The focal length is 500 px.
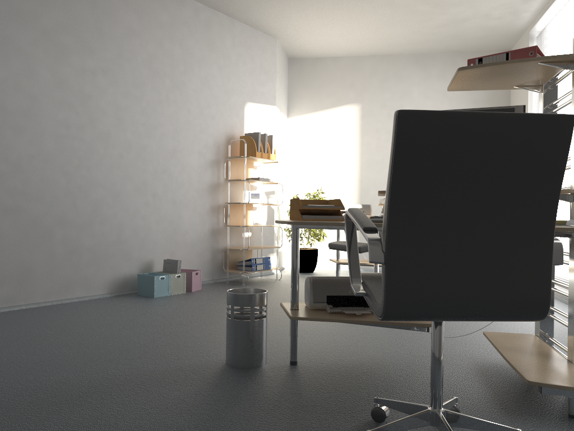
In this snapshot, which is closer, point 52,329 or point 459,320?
point 459,320

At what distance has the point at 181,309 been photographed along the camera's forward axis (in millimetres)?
3919

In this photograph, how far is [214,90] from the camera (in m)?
5.47

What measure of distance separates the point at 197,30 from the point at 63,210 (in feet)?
7.90

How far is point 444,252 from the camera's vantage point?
141 cm

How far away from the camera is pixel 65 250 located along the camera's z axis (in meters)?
4.13

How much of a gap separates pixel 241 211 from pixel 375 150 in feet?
7.42

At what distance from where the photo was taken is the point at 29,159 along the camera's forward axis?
12.8 ft

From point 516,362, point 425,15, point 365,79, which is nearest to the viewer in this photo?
point 516,362

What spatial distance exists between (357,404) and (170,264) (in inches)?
121

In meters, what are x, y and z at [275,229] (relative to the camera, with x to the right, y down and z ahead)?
(-0.15, 0.18, 6.42)

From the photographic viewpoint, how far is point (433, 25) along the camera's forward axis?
580cm

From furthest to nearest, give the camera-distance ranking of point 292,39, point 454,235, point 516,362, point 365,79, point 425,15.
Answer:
point 365,79 → point 292,39 → point 425,15 → point 516,362 → point 454,235

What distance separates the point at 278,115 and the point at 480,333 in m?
4.07

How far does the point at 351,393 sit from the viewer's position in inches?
83.7

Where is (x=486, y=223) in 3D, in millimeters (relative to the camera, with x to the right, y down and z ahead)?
(563, 23, 1405)

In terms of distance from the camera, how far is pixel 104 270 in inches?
174

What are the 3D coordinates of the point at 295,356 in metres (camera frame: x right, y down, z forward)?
(0.04, 0.71, 2.51)

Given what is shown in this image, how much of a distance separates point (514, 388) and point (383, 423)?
78cm

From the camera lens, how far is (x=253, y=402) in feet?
6.58

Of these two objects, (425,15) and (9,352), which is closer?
(9,352)

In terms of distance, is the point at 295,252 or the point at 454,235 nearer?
the point at 454,235

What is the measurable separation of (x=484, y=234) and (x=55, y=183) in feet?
11.9
